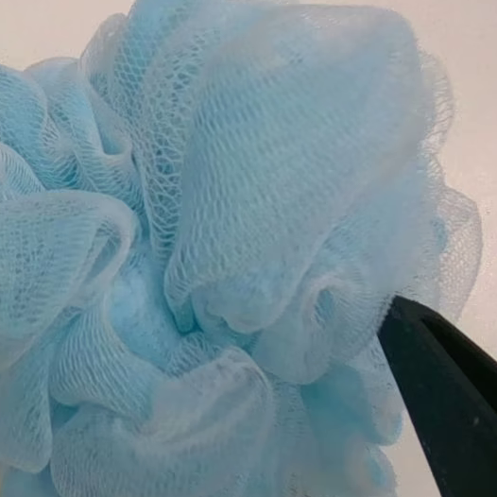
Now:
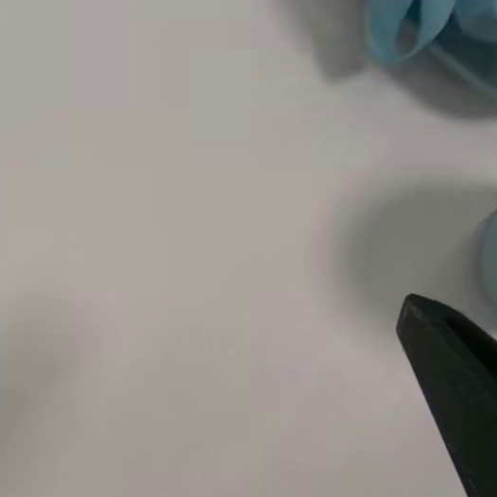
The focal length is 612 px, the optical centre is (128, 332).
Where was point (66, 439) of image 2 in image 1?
out of view
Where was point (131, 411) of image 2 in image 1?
out of view
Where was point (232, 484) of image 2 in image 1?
out of view
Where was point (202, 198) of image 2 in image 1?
out of view
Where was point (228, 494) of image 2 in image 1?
out of view
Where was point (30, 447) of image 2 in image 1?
out of view
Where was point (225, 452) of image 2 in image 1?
out of view
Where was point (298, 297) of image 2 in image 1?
out of view
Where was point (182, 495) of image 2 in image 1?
out of view
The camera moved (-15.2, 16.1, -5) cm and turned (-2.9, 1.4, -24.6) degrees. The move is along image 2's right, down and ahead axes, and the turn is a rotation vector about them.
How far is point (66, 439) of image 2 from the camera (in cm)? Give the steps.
Same point in image 1: out of view, so can't triangulate
Depth by eye: about 29.0 cm
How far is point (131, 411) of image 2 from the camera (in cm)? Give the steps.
Same point in image 1: out of view, so can't triangulate
Depth by eye: about 28.8 cm
